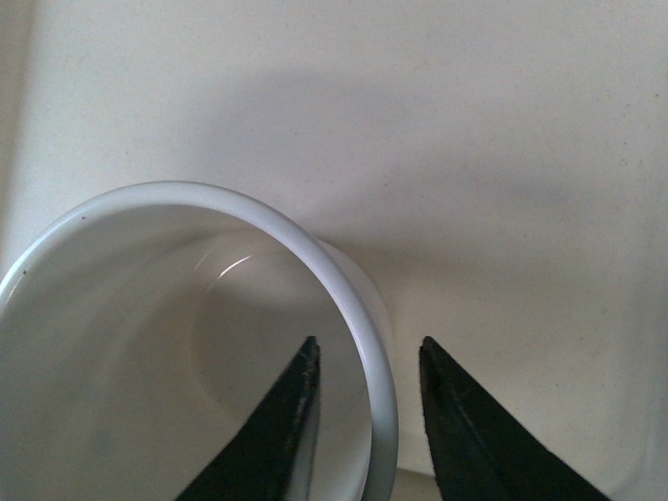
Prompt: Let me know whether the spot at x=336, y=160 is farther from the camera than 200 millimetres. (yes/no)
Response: no

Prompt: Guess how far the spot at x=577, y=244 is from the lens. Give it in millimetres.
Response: 149

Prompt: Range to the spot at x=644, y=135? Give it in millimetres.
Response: 147

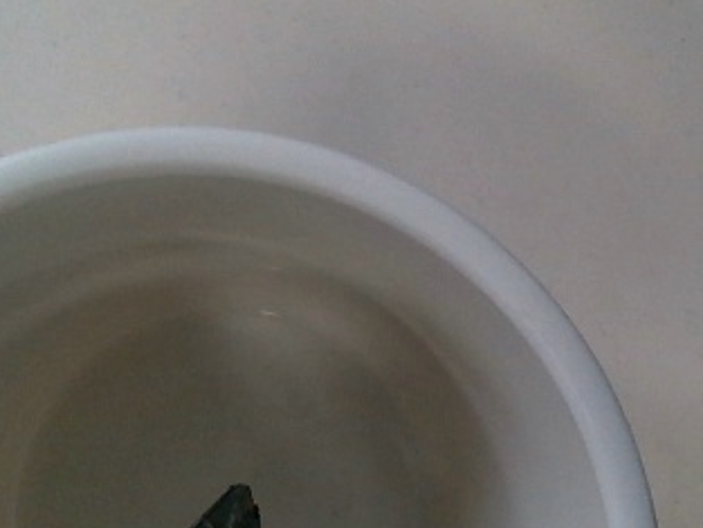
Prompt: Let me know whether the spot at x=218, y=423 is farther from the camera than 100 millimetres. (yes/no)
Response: yes

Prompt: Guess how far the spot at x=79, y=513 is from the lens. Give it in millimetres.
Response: 162

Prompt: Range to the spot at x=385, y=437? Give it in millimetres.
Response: 171

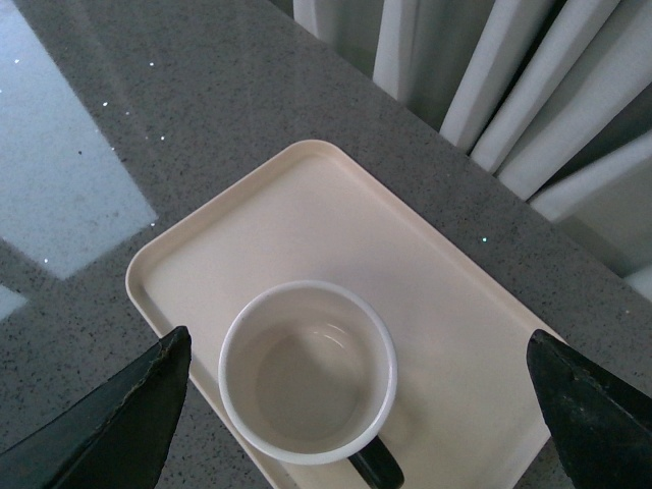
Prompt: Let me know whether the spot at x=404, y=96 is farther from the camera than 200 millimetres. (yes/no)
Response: yes

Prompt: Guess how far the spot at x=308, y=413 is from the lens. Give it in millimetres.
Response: 279

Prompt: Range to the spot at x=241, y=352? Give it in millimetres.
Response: 242

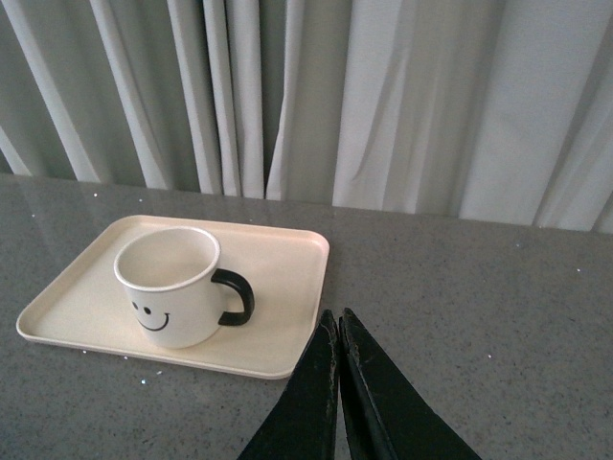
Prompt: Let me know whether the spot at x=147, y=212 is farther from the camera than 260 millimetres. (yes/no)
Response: yes

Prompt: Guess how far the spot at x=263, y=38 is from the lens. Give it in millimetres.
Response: 478

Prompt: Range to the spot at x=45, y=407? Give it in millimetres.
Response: 322

